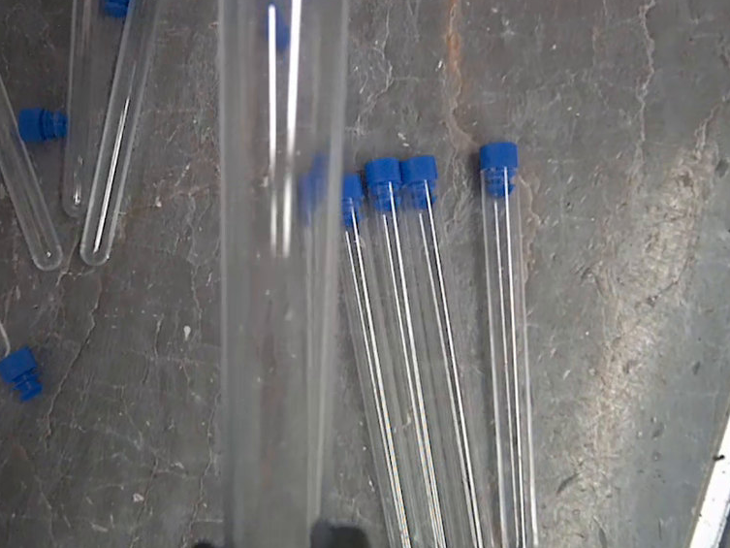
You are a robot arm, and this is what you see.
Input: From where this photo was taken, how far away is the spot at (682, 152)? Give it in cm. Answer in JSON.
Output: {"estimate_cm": 29.7}
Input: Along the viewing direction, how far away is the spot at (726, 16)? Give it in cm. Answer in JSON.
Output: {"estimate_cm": 30.2}
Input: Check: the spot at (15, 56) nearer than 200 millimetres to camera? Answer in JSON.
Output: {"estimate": false}
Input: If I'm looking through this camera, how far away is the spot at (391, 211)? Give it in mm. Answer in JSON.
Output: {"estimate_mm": 289}
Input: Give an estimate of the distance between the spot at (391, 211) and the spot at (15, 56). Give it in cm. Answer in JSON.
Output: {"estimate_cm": 19.8}
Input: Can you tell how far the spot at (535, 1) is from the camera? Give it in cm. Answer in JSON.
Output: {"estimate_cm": 30.1}
